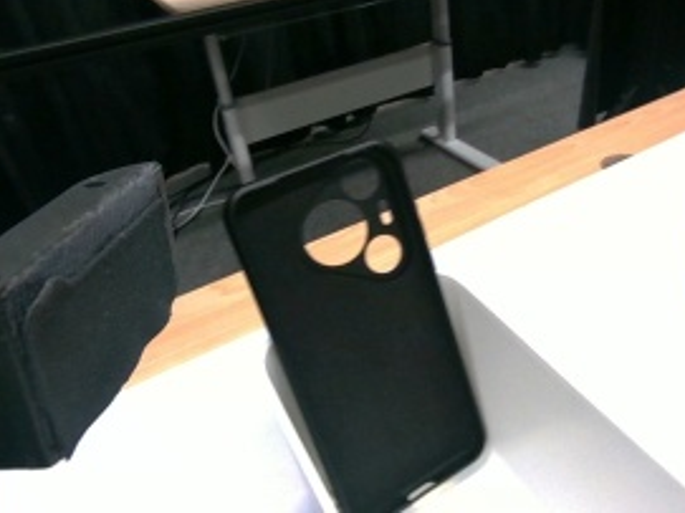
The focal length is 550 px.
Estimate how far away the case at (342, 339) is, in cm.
24.5
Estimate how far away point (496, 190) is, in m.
0.531
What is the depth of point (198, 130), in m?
2.037
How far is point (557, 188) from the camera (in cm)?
52.2
